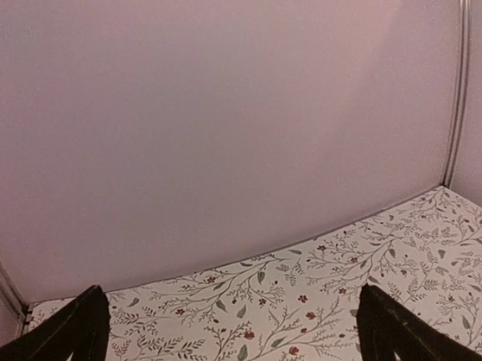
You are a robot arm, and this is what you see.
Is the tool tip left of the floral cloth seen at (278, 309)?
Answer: yes
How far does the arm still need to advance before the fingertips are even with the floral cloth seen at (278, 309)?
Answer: about 9.1 inches
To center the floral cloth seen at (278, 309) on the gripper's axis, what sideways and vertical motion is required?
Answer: 3.0 inches right; 13.2 inches down
